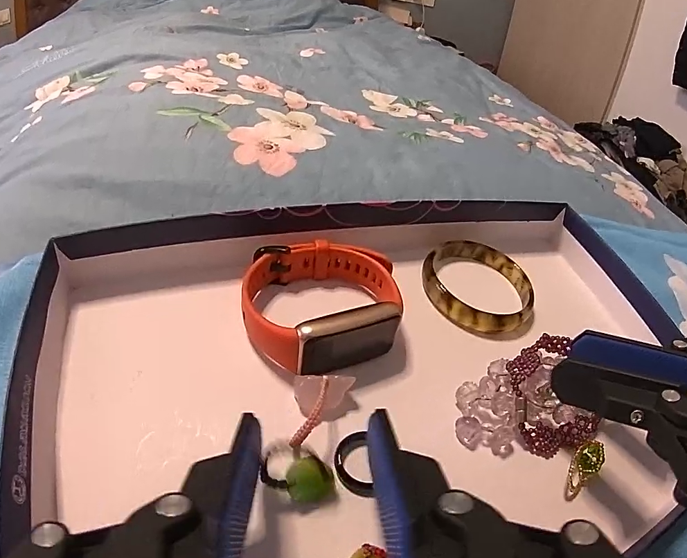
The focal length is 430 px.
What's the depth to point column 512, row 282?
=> 22.5 centimeters
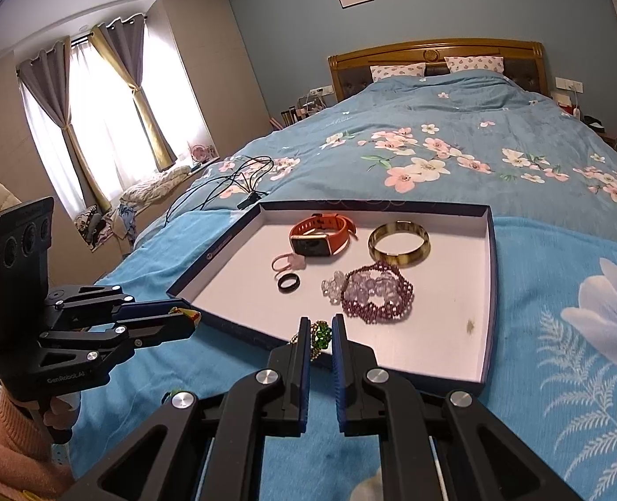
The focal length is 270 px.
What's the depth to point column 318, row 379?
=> 17.5 centimeters
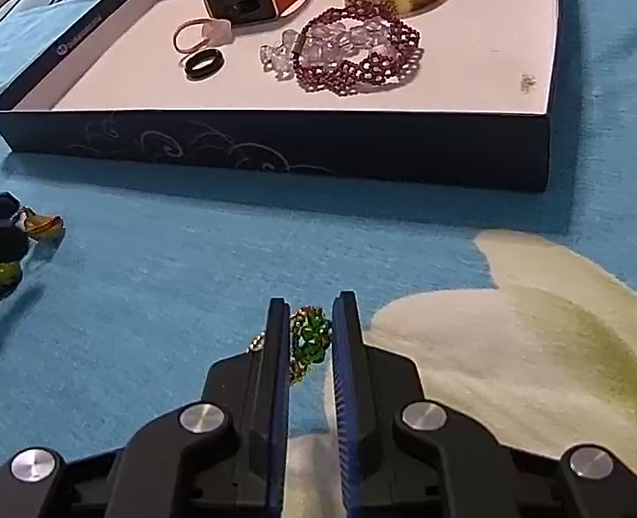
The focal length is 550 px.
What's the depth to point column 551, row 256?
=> 15.2 centimeters
